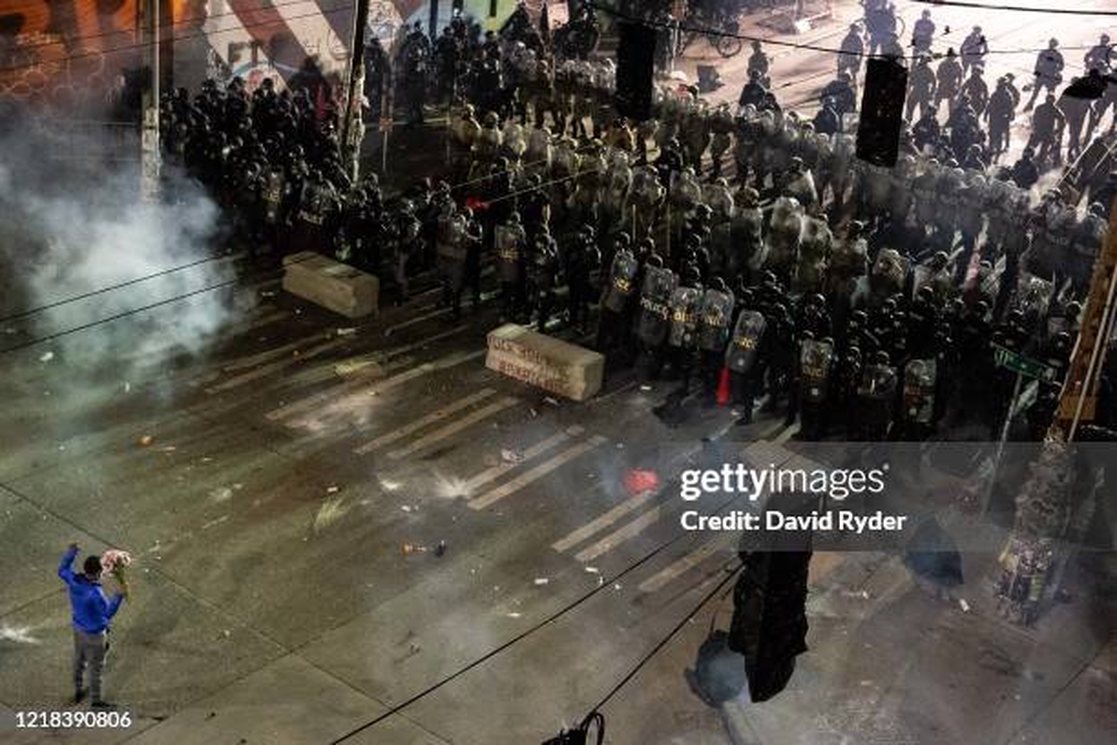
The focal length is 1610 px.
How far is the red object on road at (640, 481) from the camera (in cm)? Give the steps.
Endpoints: (625, 481), (658, 481)
Actual size ≈ 34.2 cm
Size in the image = 658 - 625 = 33 px
Distance from the camera = focal length · actual size / size in the image = 1610 · 34.2 / 33 = 1668.5 cm
